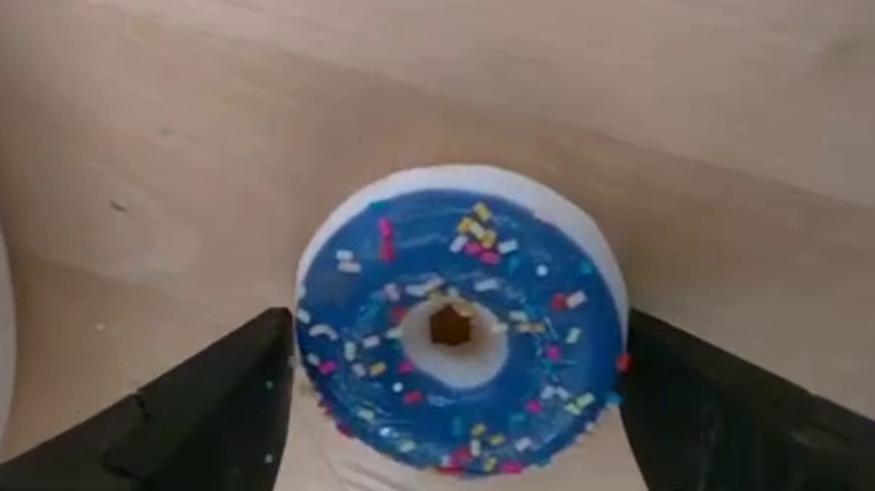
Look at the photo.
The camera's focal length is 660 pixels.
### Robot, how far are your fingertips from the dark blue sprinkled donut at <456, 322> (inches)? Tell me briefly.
The dark blue sprinkled donut at <456, 322> lies roughly 0.5in from the fingertips.

